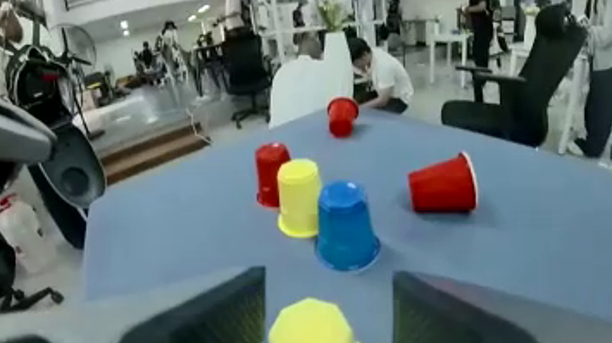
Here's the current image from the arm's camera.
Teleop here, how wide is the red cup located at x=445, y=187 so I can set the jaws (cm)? 8
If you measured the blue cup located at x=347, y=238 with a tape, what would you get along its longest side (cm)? 9
